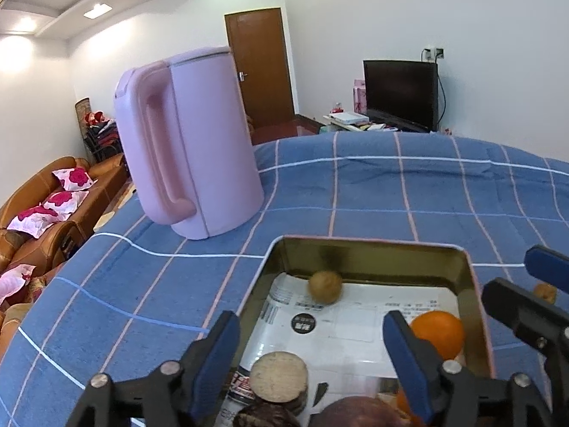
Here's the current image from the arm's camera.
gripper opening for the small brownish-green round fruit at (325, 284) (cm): 2.5
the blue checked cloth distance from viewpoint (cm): 21.6
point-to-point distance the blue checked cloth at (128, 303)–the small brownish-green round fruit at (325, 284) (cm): 20.0
